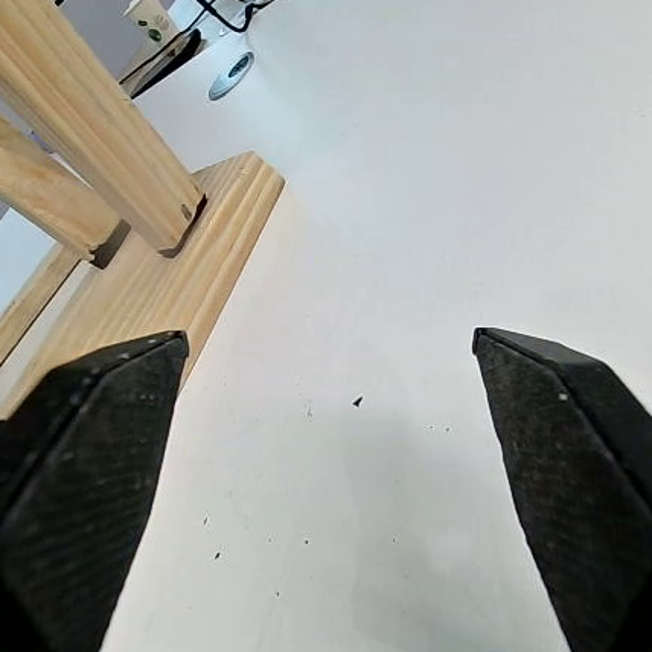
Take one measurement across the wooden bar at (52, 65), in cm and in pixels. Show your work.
Actual span ~ 4.5 cm
Opposite edges: (11, 105), (80, 40)
Span in pixels = sqrt((80 - 11)**2 + (105 - 40)**2) = 95 px
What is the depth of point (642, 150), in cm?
14.5
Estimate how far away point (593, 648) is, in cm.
6.3
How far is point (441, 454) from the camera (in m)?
0.13
